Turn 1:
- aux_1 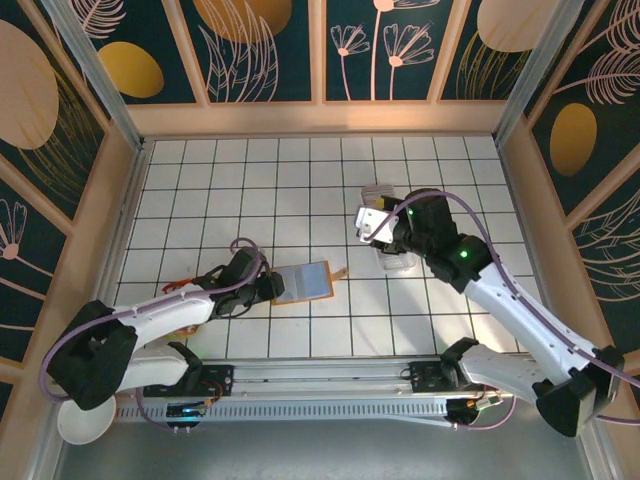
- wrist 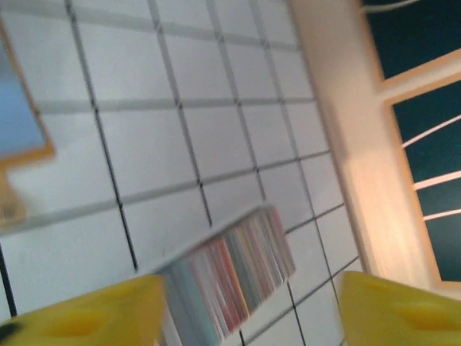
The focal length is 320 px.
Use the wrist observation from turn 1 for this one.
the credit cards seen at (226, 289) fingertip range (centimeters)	22
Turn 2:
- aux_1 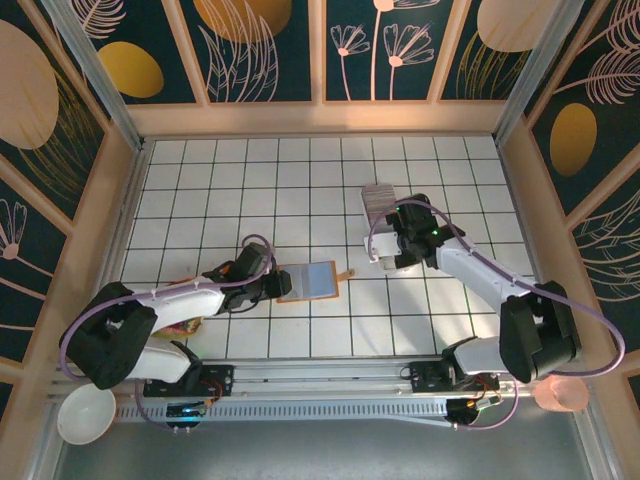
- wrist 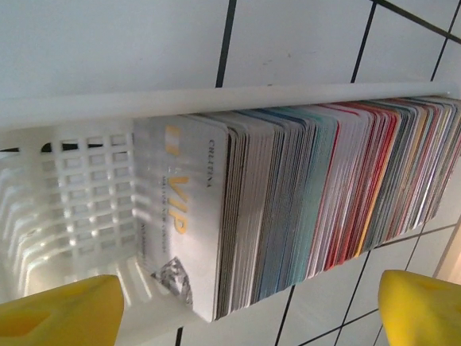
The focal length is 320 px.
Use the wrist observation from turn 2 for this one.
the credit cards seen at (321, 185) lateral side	right
